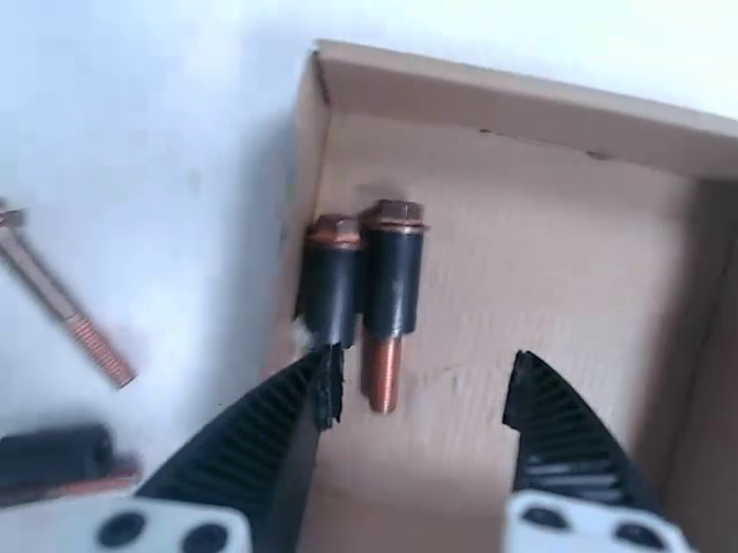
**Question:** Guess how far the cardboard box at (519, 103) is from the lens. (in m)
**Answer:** about 0.140 metres

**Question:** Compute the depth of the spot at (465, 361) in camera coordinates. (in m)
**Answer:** about 0.182 metres

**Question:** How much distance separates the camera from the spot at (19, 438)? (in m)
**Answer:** about 0.175 metres

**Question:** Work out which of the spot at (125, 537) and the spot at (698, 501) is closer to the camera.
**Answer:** the spot at (125, 537)

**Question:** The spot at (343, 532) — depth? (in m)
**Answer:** about 0.190 metres

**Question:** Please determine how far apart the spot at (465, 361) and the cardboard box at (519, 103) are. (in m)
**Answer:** about 0.087 metres

